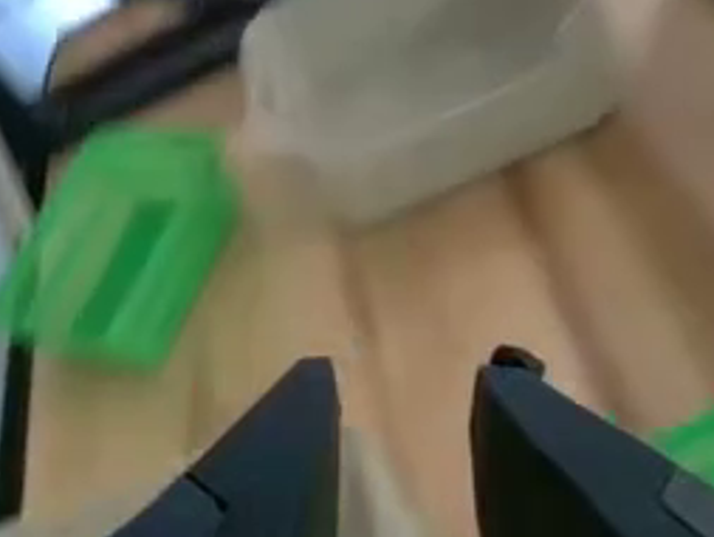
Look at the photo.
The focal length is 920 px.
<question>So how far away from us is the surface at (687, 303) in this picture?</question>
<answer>43.3 centimetres</answer>
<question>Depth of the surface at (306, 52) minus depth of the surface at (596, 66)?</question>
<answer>10.7 centimetres</answer>
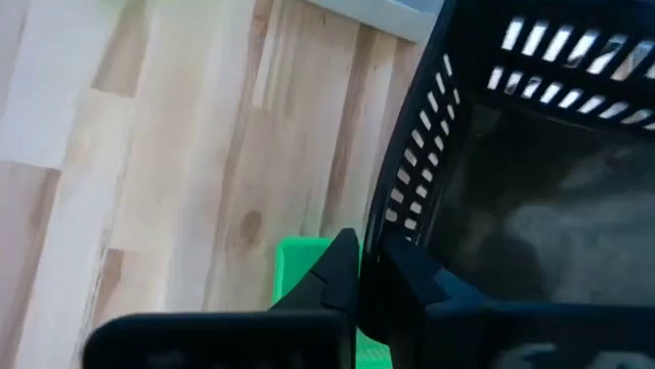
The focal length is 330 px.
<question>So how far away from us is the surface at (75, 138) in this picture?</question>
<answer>26.4 centimetres</answer>
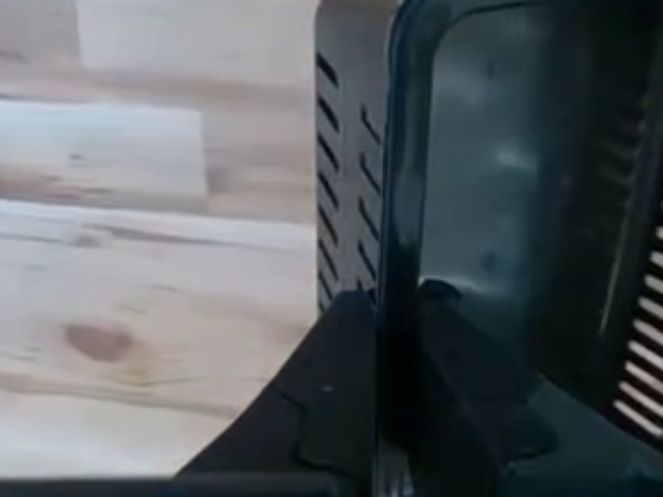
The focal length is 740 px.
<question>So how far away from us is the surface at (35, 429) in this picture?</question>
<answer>36.7 centimetres</answer>
